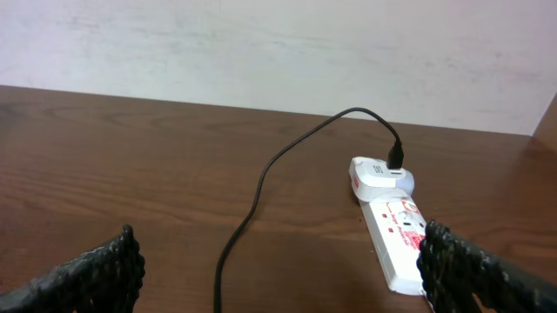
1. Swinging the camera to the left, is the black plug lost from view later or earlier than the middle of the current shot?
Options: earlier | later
earlier
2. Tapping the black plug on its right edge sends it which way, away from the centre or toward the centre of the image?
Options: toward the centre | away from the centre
toward the centre
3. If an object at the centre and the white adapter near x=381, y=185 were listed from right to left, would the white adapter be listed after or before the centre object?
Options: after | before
before
